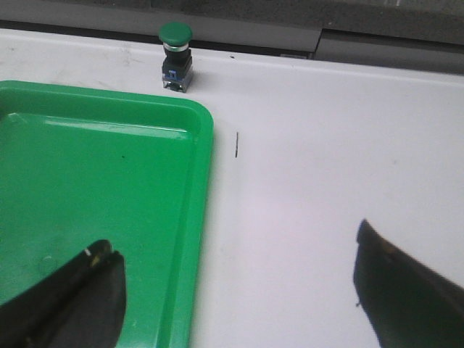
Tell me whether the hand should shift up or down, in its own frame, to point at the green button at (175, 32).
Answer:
Up.
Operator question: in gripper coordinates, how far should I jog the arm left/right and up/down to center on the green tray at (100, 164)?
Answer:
Left: 142 mm; down: 62 mm.
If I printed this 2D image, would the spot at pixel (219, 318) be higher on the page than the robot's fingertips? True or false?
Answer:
False.
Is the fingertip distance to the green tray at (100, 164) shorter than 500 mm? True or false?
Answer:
True.
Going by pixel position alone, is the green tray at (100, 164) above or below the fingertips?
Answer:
Above.
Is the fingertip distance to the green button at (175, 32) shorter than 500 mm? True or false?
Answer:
True.
